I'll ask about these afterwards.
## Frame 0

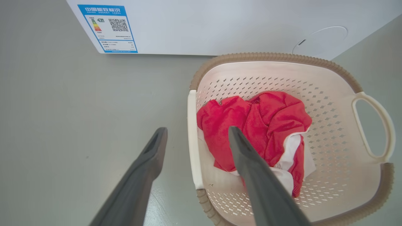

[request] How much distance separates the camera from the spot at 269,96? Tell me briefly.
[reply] 305 mm, roughly.
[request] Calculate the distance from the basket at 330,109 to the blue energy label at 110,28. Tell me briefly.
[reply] Somewhere around 429 mm.
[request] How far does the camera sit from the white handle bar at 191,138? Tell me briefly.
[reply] 171 mm, roughly.
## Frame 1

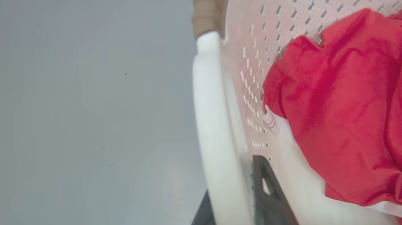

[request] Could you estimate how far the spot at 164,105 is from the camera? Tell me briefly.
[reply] 466 mm.
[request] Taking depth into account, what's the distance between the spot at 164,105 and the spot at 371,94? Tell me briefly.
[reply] 361 mm or so.
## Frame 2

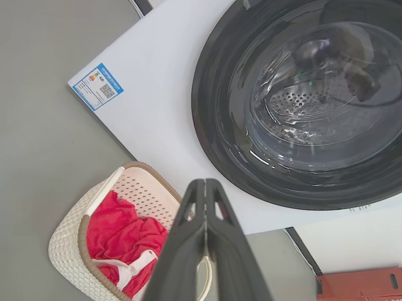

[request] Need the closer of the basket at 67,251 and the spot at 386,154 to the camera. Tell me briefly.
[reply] The basket at 67,251 is in front.
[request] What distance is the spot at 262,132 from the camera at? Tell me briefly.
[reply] That's 532 mm.
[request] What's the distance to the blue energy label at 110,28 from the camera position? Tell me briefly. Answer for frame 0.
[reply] Close to 266 mm.
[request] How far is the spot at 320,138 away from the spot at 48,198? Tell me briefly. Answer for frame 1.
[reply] About 500 mm.
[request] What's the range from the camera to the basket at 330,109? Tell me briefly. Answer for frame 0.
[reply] Approximately 280 mm.
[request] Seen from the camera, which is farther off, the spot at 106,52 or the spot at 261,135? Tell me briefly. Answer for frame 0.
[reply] That's the spot at 106,52.
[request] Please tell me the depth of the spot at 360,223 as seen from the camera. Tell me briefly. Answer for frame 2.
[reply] It's roughly 1300 mm from the lens.
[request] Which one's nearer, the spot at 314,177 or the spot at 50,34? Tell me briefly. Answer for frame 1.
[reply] Should be the spot at 314,177.
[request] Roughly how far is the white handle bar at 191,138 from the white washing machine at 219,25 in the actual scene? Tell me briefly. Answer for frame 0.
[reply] Somewhere around 213 mm.
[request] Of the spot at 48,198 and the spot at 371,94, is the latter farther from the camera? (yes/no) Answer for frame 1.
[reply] No.
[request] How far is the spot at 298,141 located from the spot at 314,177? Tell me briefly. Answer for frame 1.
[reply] Close to 31 mm.
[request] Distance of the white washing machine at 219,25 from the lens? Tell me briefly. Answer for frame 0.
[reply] The depth is 272 mm.
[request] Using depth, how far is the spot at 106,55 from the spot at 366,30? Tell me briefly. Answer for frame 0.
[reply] They're about 564 mm apart.
